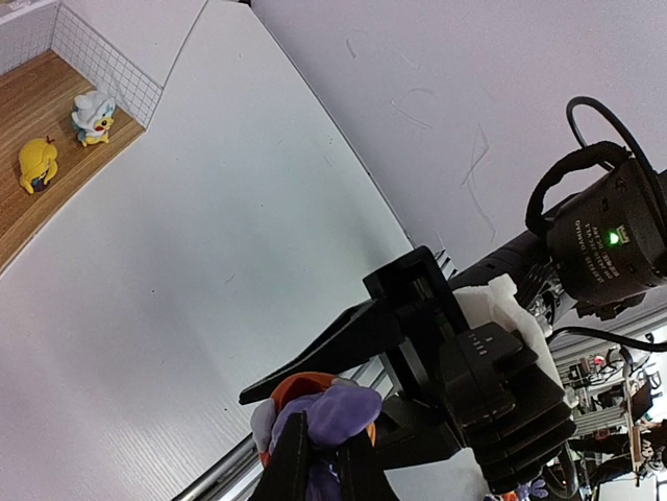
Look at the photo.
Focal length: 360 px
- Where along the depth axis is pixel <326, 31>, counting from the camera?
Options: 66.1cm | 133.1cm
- 66.1cm
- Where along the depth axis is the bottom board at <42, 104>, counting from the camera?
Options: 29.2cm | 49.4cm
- 29.2cm
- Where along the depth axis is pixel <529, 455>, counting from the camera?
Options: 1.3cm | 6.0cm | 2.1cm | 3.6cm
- 6.0cm
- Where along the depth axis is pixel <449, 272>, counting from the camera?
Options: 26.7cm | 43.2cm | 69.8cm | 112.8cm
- 69.8cm
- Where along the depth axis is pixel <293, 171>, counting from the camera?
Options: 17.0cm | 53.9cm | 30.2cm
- 53.9cm
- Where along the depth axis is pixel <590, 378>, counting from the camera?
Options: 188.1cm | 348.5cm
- 188.1cm
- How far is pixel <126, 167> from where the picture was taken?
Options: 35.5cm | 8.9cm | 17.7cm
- 35.5cm
